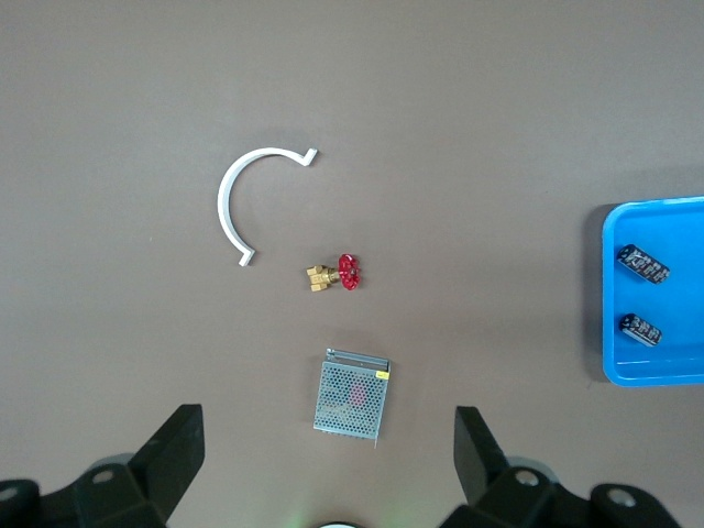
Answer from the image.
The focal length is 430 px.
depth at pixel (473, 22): 58 centimetres
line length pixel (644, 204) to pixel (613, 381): 25 centimetres
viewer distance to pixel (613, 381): 61 centimetres
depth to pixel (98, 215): 65 centimetres
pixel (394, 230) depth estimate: 63 centimetres
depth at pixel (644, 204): 57 centimetres
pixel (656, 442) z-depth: 65 centimetres
